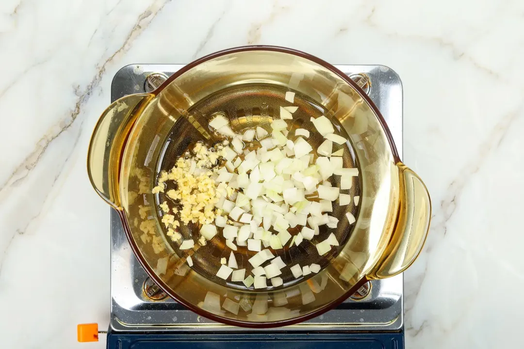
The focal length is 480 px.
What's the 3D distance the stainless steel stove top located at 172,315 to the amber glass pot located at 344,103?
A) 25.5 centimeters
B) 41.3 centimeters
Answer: A) 25.5 centimeters
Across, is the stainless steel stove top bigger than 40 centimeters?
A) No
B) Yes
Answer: A) No
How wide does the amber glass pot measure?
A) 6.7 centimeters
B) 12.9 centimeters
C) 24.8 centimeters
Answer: C) 24.8 centimeters
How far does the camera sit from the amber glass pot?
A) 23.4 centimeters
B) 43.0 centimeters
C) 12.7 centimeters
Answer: B) 43.0 centimeters
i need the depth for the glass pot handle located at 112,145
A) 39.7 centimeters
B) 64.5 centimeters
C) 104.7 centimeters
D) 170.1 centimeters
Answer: A) 39.7 centimeters
